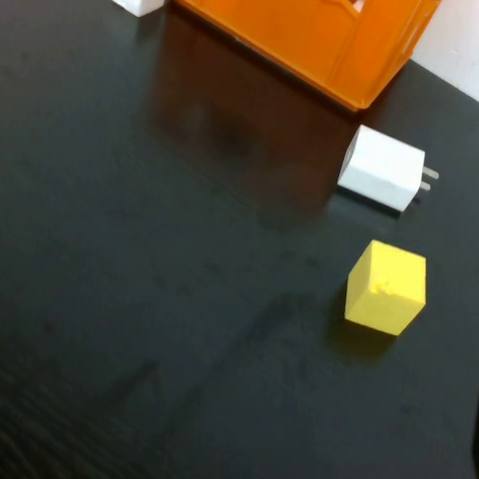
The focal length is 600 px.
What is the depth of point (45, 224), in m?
0.332
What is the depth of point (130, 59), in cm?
44.2
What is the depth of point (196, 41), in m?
0.485
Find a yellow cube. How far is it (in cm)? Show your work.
Location: (386, 285)
Edge pixels: (373, 329), (400, 249)
Span in the image = sqrt((400 - 373)^2 + (329 - 249)^2) = 84 px
True span: about 5.1 cm
Distance = focal length * true span / span in the image = 600 * 5.1 / 84 = 36.4 cm
